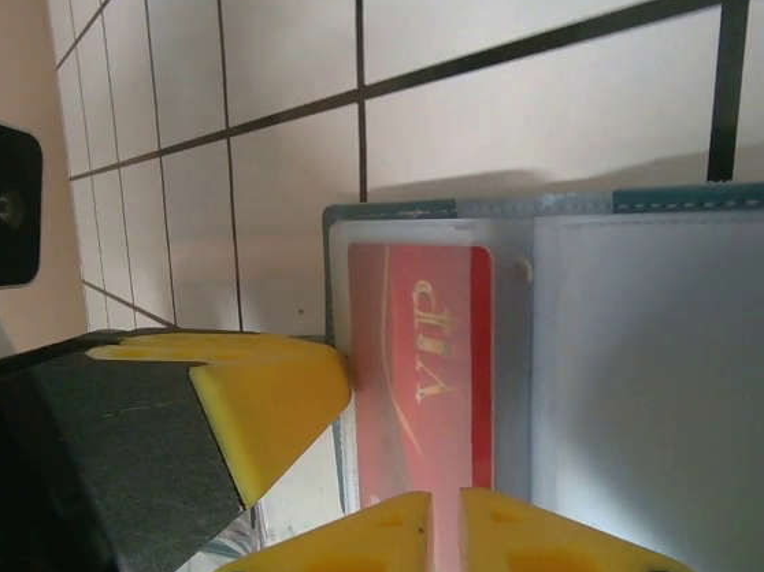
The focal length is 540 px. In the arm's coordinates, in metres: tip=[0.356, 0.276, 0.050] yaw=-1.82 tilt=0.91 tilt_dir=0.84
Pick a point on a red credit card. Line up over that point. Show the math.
Red credit card: pixel (422, 299)
Spot straight below the gripper: (546, 475)
Offset right in the picture: about -0.029 m
Offset up in the picture: about 0.036 m
Picture right, in the arm's axes = (cos(yaw), sin(yaw)) = (cos(-1.82), sin(-1.82)) = (-0.247, -0.969)
Picture up, in the arm's axes = (-sin(yaw), cos(yaw)) = (0.969, -0.247)
Move = offset right * picture right + offset up * picture up = -0.029 * (-0.247, -0.969) + 0.036 * (0.969, -0.247) = (0.042, 0.019) m
Target = tip + move = (0.356, 0.276) + (0.042, 0.019) = (0.398, 0.295) m
Distance to move = sqrt(0.042^2 + 0.019^2) = 0.046 m
Lined up already (within 0.02 m)? 0.046 >= 0.02, so no
